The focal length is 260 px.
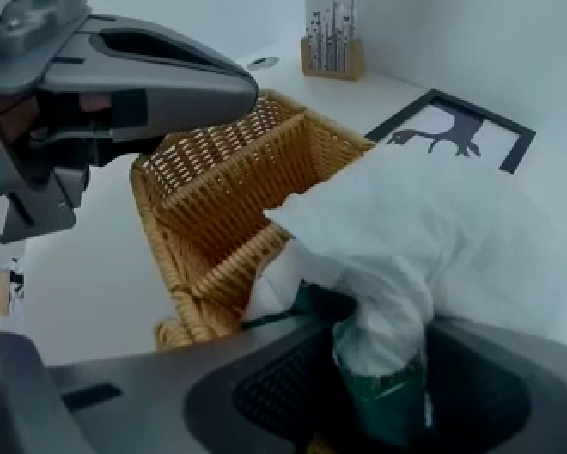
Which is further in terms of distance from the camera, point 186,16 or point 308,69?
point 186,16

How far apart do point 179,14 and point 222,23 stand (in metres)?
0.15

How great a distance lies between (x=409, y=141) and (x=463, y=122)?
0.08 m

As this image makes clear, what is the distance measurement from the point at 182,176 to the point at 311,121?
0.12m

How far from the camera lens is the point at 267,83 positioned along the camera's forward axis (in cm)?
42.2

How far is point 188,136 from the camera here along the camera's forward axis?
8.22 inches

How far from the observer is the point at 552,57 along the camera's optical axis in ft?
0.41

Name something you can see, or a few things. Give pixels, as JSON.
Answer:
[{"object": "dark green packet", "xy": [385, 392]}]

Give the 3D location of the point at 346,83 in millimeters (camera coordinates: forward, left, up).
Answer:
(358, -85, 222)

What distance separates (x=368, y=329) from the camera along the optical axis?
90 mm

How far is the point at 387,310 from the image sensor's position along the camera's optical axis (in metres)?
0.09

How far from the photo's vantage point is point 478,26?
0.575ft

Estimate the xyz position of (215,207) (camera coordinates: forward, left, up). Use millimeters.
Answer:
(186, 46, 13)

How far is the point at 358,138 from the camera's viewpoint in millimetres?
143

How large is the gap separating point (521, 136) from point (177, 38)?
326 mm

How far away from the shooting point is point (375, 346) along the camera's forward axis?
89mm

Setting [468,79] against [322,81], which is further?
[322,81]

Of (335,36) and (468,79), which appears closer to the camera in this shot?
(468,79)
